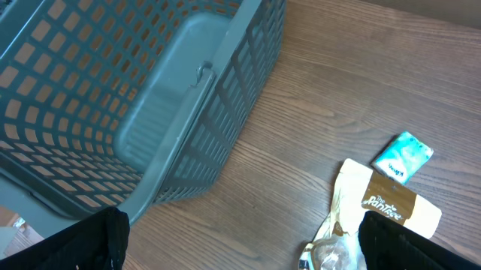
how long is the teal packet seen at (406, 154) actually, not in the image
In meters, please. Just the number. 0.07
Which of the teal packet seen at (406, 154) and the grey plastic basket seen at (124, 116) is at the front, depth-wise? teal packet
